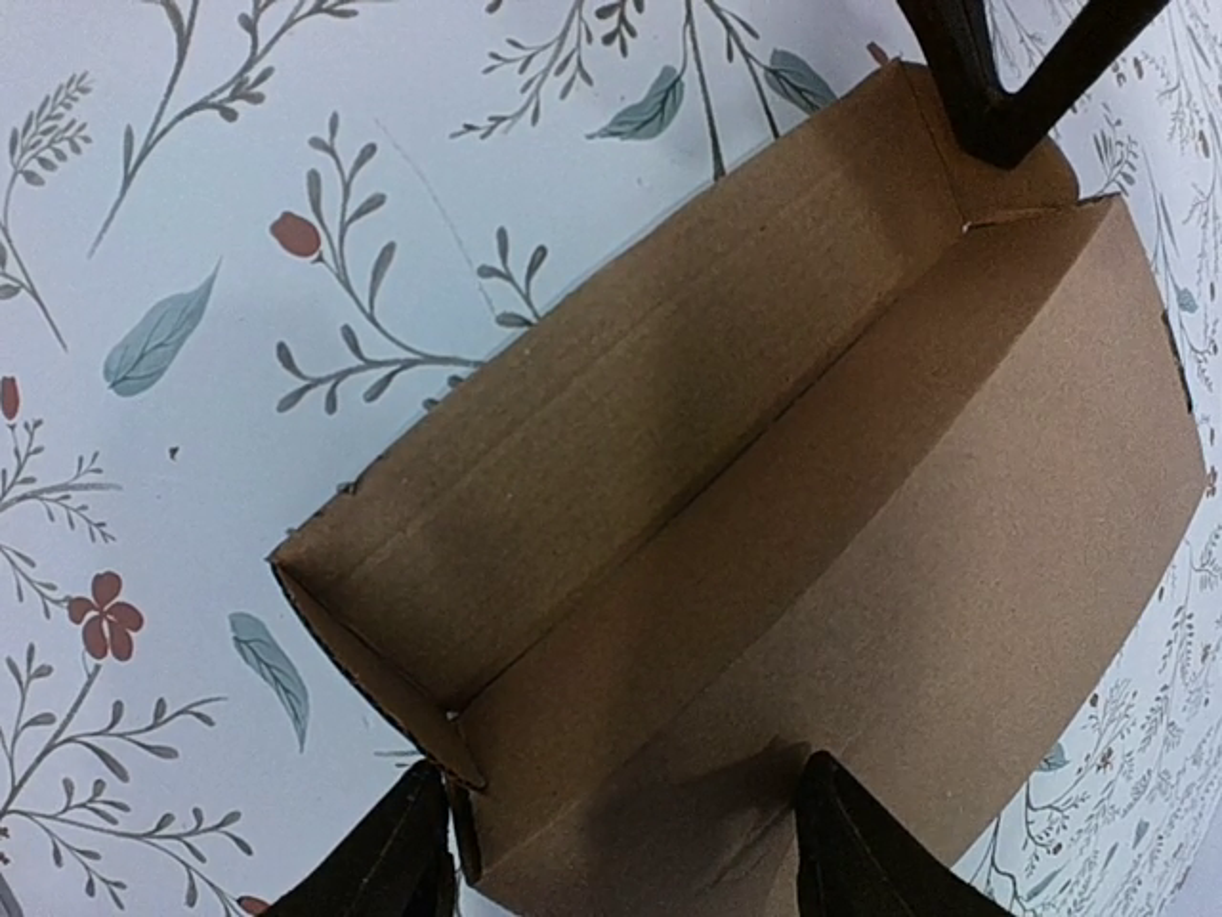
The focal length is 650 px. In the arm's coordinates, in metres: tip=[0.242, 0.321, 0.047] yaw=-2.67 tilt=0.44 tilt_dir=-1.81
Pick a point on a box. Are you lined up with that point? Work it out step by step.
Box: at (837, 476)
Going straight down, the gripper lands at: (621, 790)
Error right in the image ≈ 0.040 m
Error up in the image ≈ 0.047 m
Image right, in the arm's axes = (cos(yaw), sin(yaw)) = (cos(-2.67), sin(-2.67)) = (-0.891, -0.454)
Image up, in the arm's axes = (-sin(yaw), cos(yaw)) = (0.454, -0.891)
Move = error right × image right + error up × image up = 0.040 × (-0.891, -0.454) + 0.047 × (0.454, -0.891) = (-0.014, -0.060) m
Target = tip + move = (0.242, 0.321) + (-0.014, -0.060) = (0.228, 0.261) m
Length of the move = √((-0.014)² + (-0.060)²) = 0.062 m
Lined up (within 0.02 m)? 0.062 ≥ 0.02, so no
